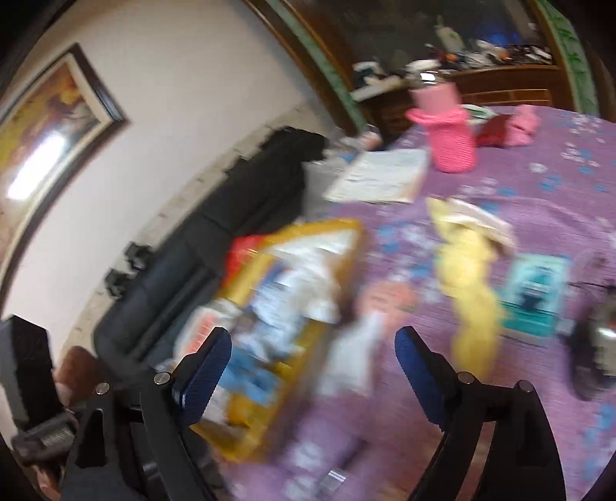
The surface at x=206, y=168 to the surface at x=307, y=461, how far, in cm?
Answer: About 146.7 centimetres, straight-line.
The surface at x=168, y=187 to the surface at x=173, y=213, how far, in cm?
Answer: About 16.0 centimetres, straight-line.
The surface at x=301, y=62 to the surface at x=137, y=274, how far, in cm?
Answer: About 160.1 centimetres, straight-line.
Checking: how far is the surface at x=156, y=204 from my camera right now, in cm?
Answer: 114.0 centimetres.
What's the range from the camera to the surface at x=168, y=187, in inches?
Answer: Close to 45.8 inches.
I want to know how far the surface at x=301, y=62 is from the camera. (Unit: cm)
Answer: It's 113.4 centimetres away.
